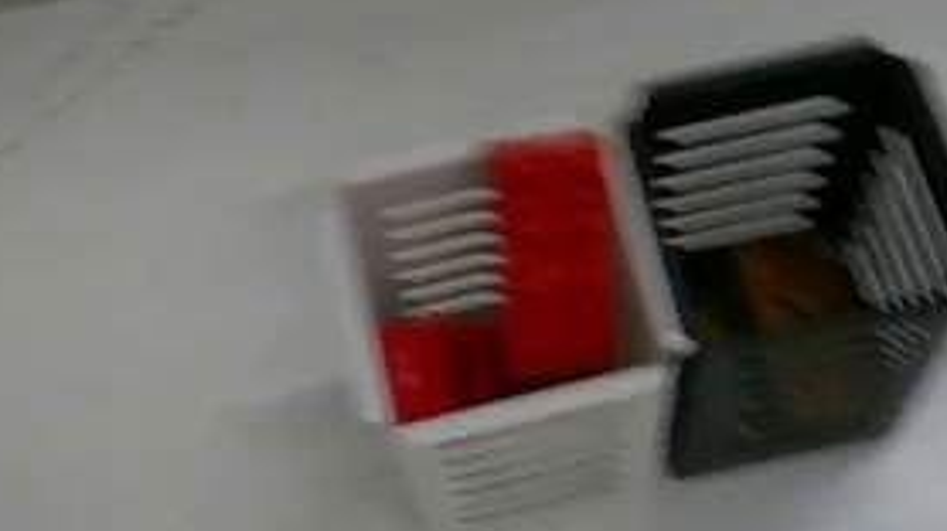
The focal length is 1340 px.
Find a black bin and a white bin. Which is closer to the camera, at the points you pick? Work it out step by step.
Black bin: pixel (802, 178), depth ≈ 41.8 cm
White bin: pixel (485, 468), depth ≈ 37.7 cm
Compare the depths: 37.7 < 41.8
Answer: white bin
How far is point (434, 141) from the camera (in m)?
0.496
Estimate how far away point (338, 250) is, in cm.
36.4
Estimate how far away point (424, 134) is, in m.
0.498
